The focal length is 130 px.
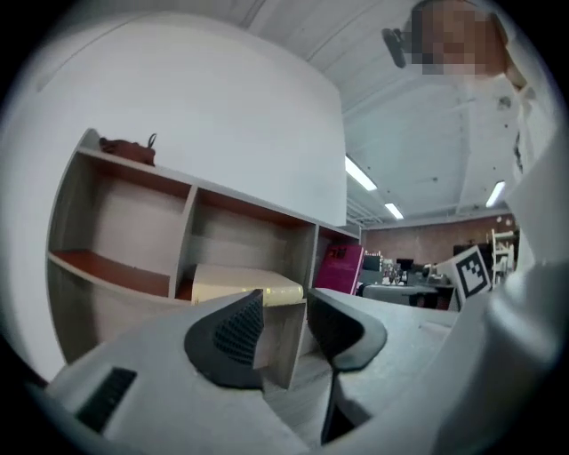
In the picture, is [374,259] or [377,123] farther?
[374,259]

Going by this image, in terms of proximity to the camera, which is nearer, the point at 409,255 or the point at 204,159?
the point at 204,159

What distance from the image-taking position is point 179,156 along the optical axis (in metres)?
0.301

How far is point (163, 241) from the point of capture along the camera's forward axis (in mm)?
267

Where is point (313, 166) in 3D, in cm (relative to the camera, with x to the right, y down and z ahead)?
(12.9, -27.0, 58.4)

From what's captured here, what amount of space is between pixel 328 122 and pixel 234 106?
61.4cm

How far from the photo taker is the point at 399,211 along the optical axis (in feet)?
10.023

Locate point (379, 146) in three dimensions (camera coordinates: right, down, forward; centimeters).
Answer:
(148.3, -125.2, 169.0)

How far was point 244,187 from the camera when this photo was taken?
1.324 ft

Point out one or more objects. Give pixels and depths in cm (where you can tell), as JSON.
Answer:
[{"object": "book", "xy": [244, 286], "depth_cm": 22.2}, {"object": "dark red cloth", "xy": [129, 150]}]

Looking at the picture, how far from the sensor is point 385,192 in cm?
291.8

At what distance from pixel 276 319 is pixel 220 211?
396 millimetres

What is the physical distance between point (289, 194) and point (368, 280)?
8.240ft

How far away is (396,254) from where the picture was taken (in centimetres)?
430.4

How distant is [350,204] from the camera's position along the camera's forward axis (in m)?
3.895

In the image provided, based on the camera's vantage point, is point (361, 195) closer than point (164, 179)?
No

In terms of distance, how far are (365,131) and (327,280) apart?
209.8 centimetres

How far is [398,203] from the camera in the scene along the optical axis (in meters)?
3.267
